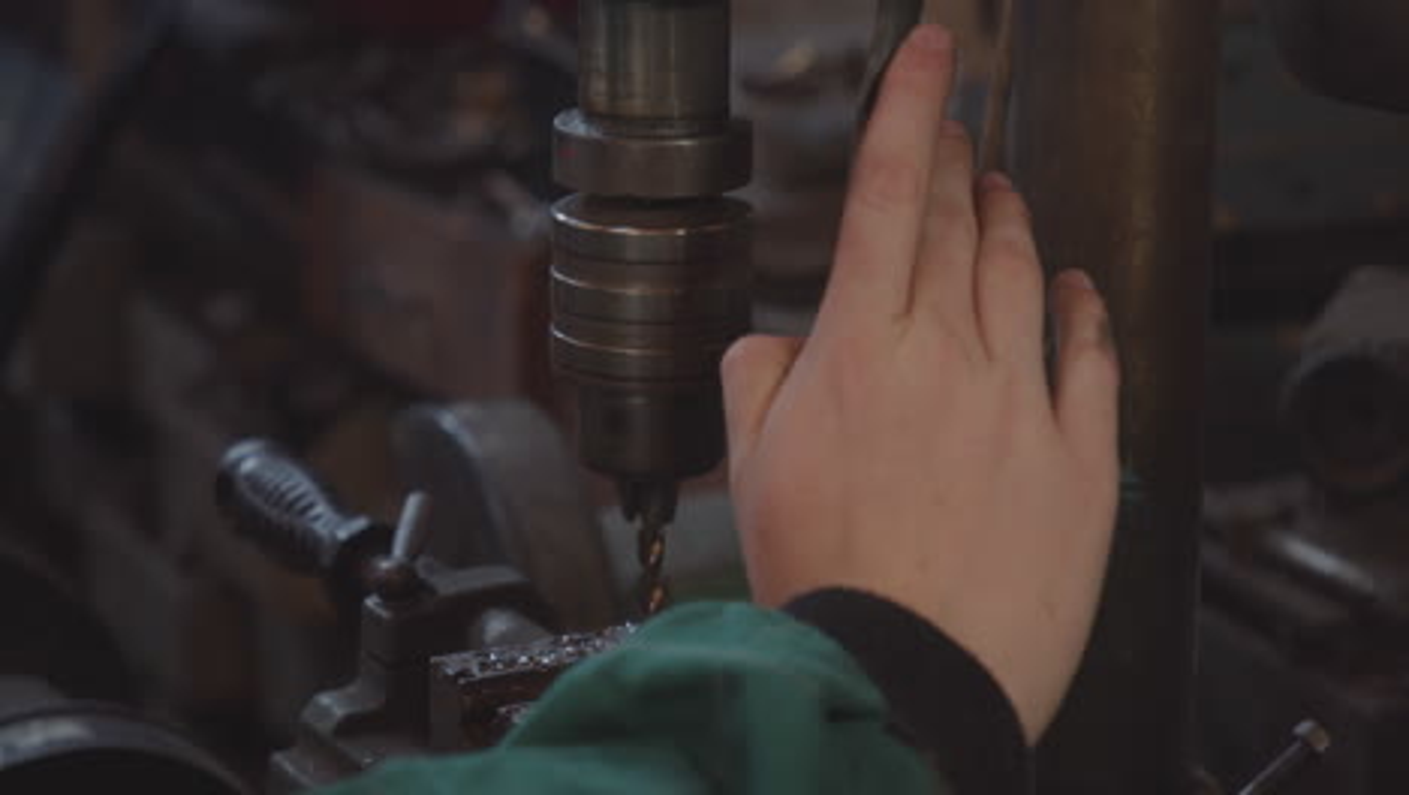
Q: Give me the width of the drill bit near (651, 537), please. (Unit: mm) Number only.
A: 8
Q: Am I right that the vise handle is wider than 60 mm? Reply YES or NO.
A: NO.
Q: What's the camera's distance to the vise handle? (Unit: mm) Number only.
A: 1062
